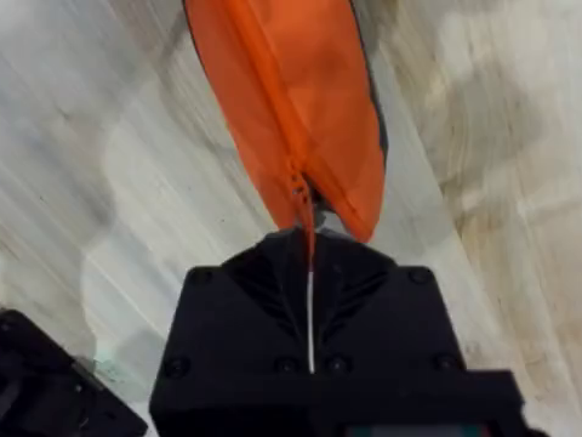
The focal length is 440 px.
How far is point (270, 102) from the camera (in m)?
0.191
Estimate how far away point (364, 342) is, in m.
0.129
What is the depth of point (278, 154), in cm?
20.0
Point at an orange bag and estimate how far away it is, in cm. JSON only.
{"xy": [279, 46], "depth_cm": 18.7}
